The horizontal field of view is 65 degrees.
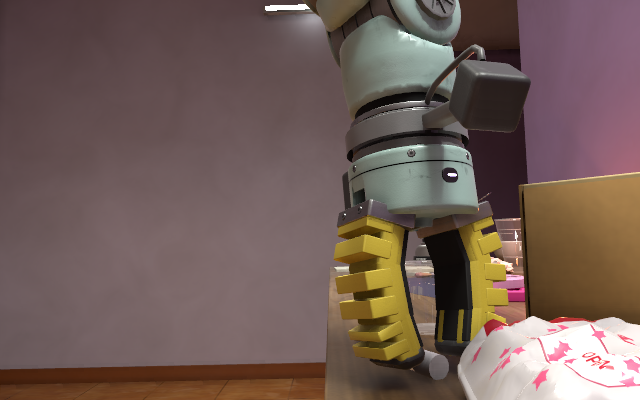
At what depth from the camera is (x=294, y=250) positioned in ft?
9.90

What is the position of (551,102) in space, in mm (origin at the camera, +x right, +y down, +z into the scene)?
(542, -228, 1167)

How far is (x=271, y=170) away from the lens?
3.06m

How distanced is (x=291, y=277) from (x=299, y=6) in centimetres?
165.8

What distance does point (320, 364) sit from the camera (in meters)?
2.96

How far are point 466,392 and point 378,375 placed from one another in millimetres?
97

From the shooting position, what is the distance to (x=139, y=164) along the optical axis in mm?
3079

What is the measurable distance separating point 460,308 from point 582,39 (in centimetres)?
96.0

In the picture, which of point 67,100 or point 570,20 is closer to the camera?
point 570,20

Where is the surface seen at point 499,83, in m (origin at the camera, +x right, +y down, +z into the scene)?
(0.070, -0.046, 0.196)

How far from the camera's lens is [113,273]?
3032 millimetres

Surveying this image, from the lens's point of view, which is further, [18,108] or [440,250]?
[18,108]

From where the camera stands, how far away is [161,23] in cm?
314.5

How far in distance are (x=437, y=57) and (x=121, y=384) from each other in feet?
10.34

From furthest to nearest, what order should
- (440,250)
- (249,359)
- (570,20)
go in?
(249,359)
(570,20)
(440,250)

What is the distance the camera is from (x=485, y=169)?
3.03m

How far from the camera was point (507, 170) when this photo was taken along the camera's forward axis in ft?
9.93

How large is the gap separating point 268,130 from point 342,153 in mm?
479

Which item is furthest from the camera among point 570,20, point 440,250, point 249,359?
point 249,359

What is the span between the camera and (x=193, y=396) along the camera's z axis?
8.740 ft

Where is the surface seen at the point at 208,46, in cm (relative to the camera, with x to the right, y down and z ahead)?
(-70.0, -96.3, 312.7)

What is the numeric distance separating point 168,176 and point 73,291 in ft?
2.96

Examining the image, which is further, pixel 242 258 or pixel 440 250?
pixel 242 258
